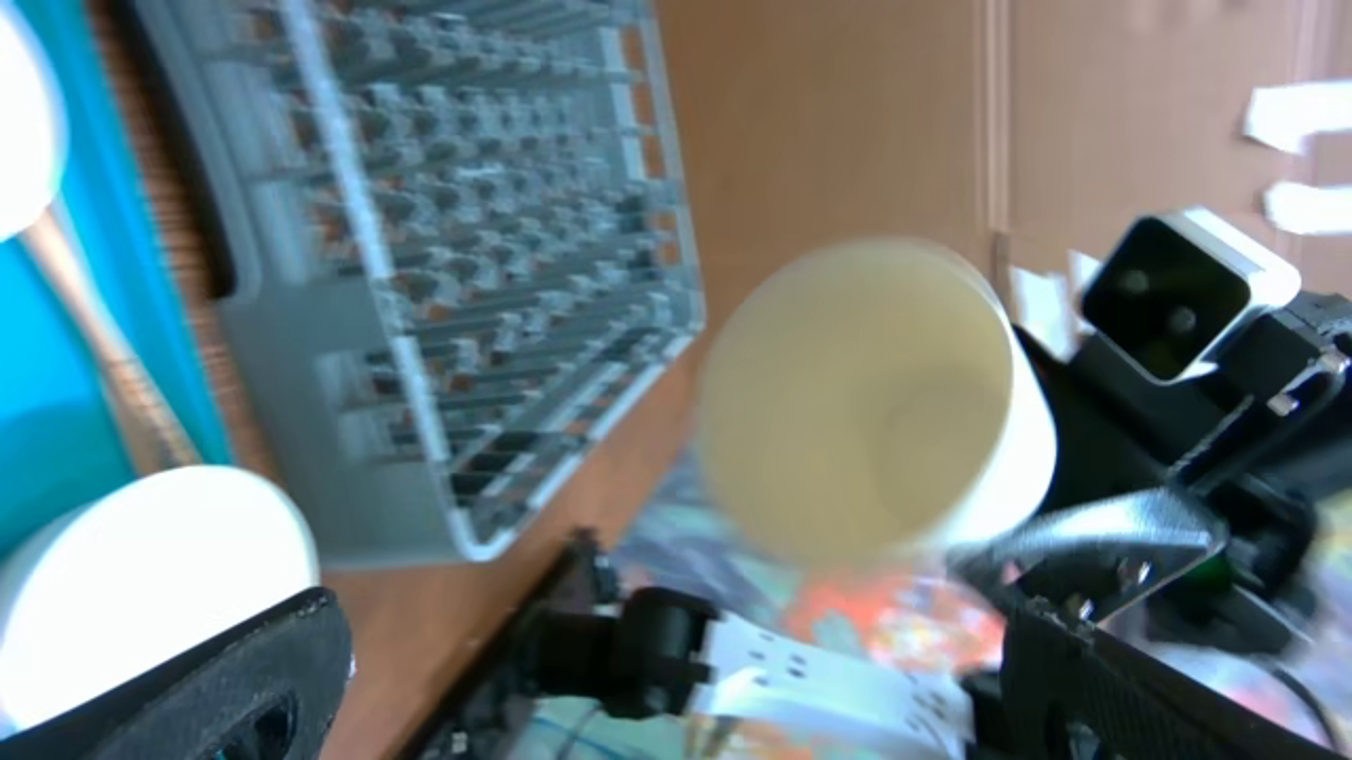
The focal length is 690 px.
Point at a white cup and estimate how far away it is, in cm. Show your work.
Position in the image: (875, 431)
Edge pixels: (698, 445), (1028, 363)
Span in the image = √((1028 - 698)² + (445 - 363)²) = 340 px
True span ≈ 7.5 cm
Distance = focal length · true span / span in the image = 690 · 7.5 / 340 = 15.2 cm
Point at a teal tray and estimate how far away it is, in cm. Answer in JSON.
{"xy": [64, 461], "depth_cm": 27.6}
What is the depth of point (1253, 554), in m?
0.281
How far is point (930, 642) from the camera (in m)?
1.010
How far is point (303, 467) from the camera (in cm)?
36.9
